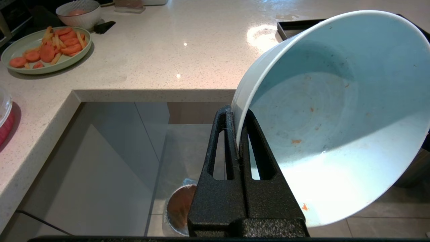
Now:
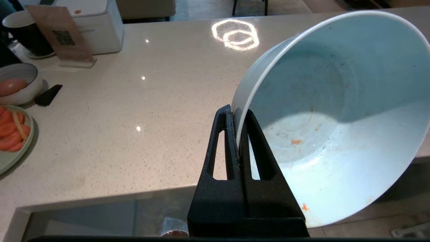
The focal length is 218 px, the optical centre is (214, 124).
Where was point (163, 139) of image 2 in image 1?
[195, 58]
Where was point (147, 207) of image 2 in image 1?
[169, 173]
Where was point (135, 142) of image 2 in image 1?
[171, 59]
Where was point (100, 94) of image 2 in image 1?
[145, 29]
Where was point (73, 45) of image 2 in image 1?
out of view
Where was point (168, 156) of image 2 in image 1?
[198, 69]
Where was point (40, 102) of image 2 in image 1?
[97, 29]
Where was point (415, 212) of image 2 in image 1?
out of view
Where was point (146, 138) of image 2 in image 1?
[181, 57]
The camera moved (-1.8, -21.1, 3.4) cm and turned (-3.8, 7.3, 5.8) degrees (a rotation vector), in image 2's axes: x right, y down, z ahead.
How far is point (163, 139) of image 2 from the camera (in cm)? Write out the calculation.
Match in image 1: (195, 58)
Lens distortion: small
Without the rotation = (195, 58) rotated by (3.8, -7.3, -5.8) degrees = (158, 44)
Parallax in y = 44 − 139 = -95 px
Pixels from centre = 44 − 124 = -80 px
Depth = (focal length × move down − pixels from centre × move ahead) / parallax = (218 × (-21.1) − (-80) × 3.4) / (-95) = (-4599.8 − (-272)) / (-95) = -4327.8 / (-95) = 45.6 cm
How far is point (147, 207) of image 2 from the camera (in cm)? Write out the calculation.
Match in image 1: (169, 173)
Lens distortion: small
Without the rotation = (169, 173) rotated by (3.8, -7.3, -5.8) degrees = (145, 165)
Parallax in y = 165 − 207 = -42 px
Pixels from centre = 165 − 124 = 41 px
Depth = (focal length × move down − pixels from centre × move ahead) / parallax = (218 × (-21.1) − 41 × 3.4) / (-42) = (-4599.8 − 139.4) / (-42) = -4739.2 / (-42) = 112.8 cm
